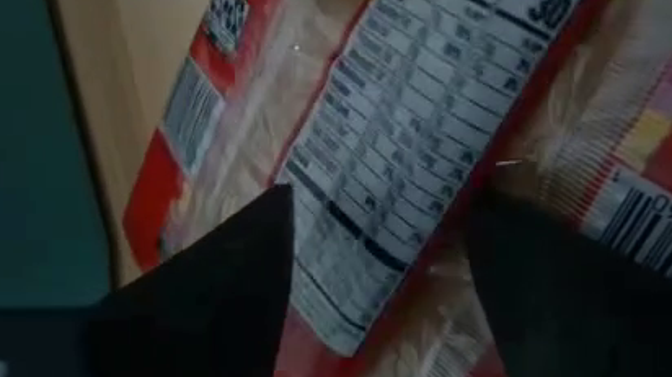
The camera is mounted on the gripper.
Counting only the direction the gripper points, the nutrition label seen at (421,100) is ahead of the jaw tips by 11 millimetres.
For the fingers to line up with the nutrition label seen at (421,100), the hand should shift 7 millimetres to the right.
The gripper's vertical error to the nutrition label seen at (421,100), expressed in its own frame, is 21 millimetres up.
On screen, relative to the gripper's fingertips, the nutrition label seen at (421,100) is higher.
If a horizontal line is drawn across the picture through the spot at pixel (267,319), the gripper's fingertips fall above it.
